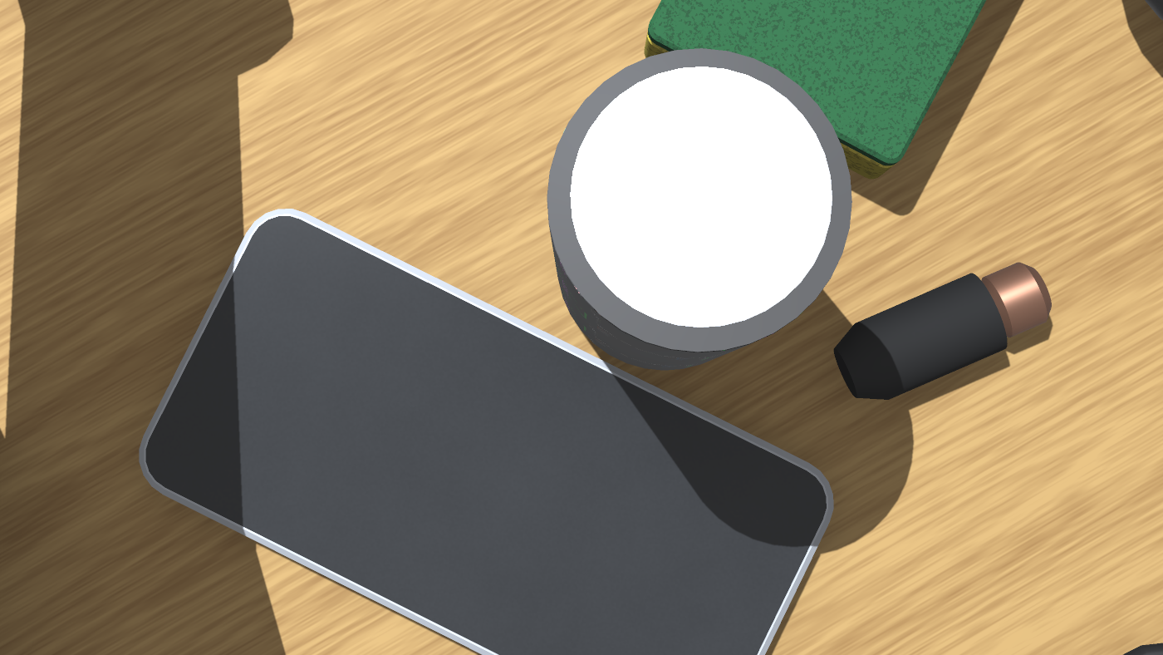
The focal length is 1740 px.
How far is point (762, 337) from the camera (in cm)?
30.1
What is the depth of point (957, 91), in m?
0.435
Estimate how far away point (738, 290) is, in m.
0.298
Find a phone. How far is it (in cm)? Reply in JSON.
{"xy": [473, 462], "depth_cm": 42.2}
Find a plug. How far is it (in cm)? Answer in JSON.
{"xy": [940, 331], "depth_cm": 41.2}
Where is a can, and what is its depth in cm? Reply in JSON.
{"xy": [695, 207], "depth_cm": 29.9}
